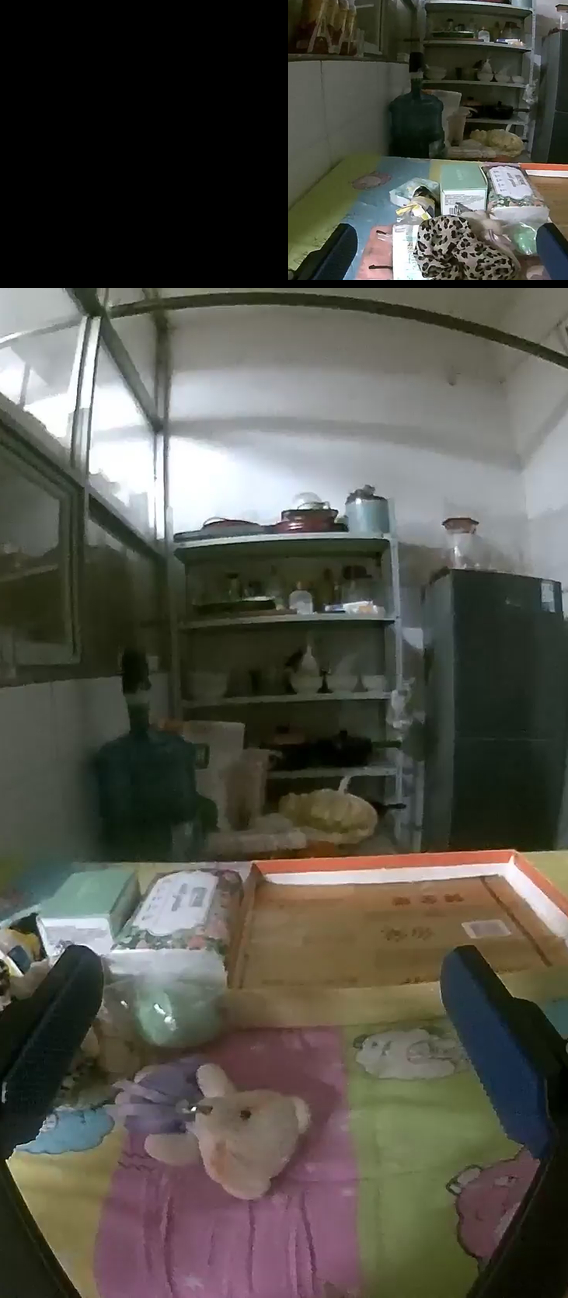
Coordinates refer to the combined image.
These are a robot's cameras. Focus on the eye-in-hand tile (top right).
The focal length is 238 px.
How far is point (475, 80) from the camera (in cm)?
204.3
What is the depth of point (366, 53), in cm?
91.0
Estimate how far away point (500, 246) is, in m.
0.233
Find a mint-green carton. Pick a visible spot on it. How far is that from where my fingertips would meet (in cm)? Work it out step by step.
Where the fingertips would meet: pixel (447, 220), depth ≈ 13.1 cm
Mint-green carton: pixel (464, 188), depth ≈ 32.3 cm
Ahead = object depth − fingertip depth = 32.3 − 13.1 = 19.2 cm
Right of the fingertips ≈ 2.3 cm
Down from the fingertips ≈ 0.6 cm
Total distance = √(ahead² + right² + down²) = √(19.2² + 2.3² + 0.6²) = 19.3 cm
